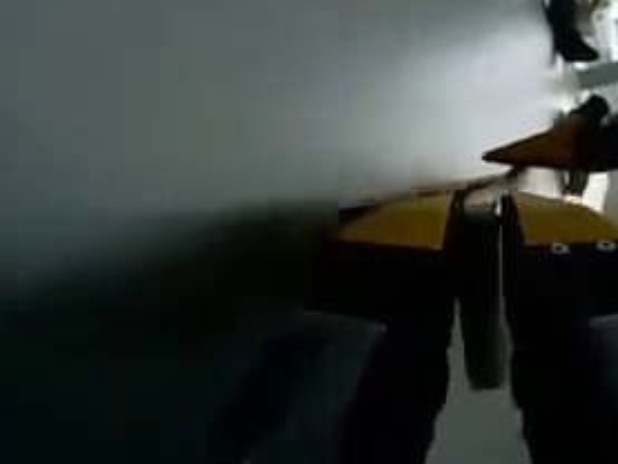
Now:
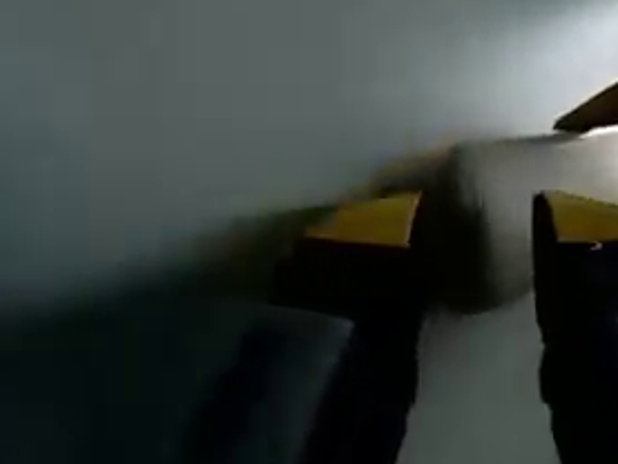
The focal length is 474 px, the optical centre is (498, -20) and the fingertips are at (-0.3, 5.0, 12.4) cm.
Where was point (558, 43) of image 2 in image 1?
[472, 68]
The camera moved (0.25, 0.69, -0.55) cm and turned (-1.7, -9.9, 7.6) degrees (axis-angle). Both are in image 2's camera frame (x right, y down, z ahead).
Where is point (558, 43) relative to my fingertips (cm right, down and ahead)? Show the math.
Match in image 1: (472, 68)
Lens distortion: small
Without the rotation = (472, 68) rotated by (1.7, 9.9, -7.6) degrees = (565, 51)
Shift in y = 51 - 43 = 8 px, too small to triangulate
Depth ≈ 37.2 cm
Right of the camera = (x - centre x) × depth / focal length = (558 - 498) × 37.2 / 474 = 4.7 cm
Down from the camera = (y - centre y) × depth / focal length = (43 - (-20)) × 37.2 / 474 = 4.9 cm
Offset = (right, down, depth) - fingertips = (4.7, 4.9, 37.2) - (-0.3, 5.0, 12.4) = (5.0, -0.1, 24.8) cm
Would the fingertips close on that exact spot? no
